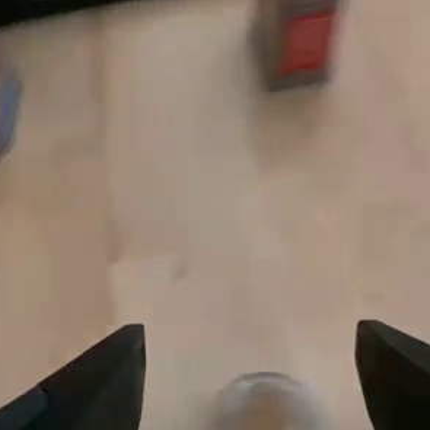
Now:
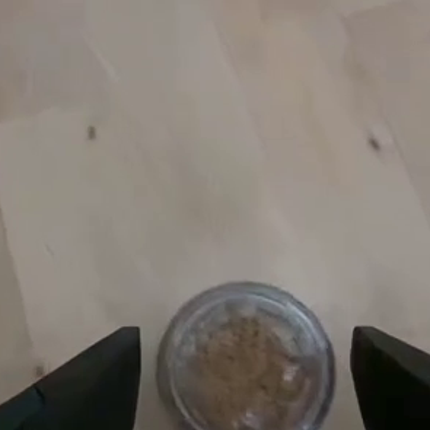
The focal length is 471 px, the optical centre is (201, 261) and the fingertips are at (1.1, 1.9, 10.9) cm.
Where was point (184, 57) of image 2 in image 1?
[246, 227]
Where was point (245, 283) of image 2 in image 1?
[270, 373]
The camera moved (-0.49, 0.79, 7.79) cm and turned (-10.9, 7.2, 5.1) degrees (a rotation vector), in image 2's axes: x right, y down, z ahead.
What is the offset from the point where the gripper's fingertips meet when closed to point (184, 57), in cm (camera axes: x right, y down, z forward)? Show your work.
Same point in image 1: (246, 227)
Lens distortion: small
Corrected for the turn = (246, 227) rotated by (10.9, -7.2, -5.1) degrees = (180, 133)
Shift in y = 133 - 57 = 76 px
Pixels from centre = 133 - 261 = -128 px
Depth = (focal length * move down - pixels from centre * move ahead) / shift = (471 * 0.79 - (-128) * 7.79) / 76 = (372.09 - (-997.12)) / 76 = 1369.21 / 76 = 18.0 cm
Right of the camera = (x - centre x) * depth / focal length = (184 - 201) * 18.0 / 471 = -0.6 cm
Down from the camera = (y - centre y) * depth / focal length = (57 - 261) * 18.0 / 471 = -7.8 cm
From the fingertips = (right, down, depth) - fingertips = (-0.6, -7.8, 18.0) - (1.1, 1.9, 10.9) = (-1.7, -9.7, 7.1) cm
Would the fingertips close on that exact spot? no
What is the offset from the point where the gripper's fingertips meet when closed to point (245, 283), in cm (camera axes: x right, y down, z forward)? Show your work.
Same point in image 1: (270, 373)
Lens distortion: small
Corrected for the turn = (270, 373) rotated by (10.9, -7.2, -5.1) degrees = (215, 277)
Shift in x = 215 - 245 = -30 px
Pixels from centre = 215 - 201 = 14 px
Depth = (focal length * move right - pixels from centre * move ahead) / shift = (471 * (-0.49) - 14 * 7.79) / (-30) = (-230.79 - 109.06) / (-30) = -339.85 / (-30) = 11.3 cm
Right of the camera = (x - centre x) * depth / focal length = (245 - 201) * 11.3 / 471 = 1.1 cm
Down from the camera = (y - centre y) * depth / focal length = (283 - 261) * 11.3 / 471 = 0.5 cm
From the fingertips = (right, down, depth) - fingertips = (1.1, 0.5, 11.3) - (1.1, 1.9, 10.9) = (0.0, -1.4, 0.4) cm
Would the fingertips close on that exact spot? maybe
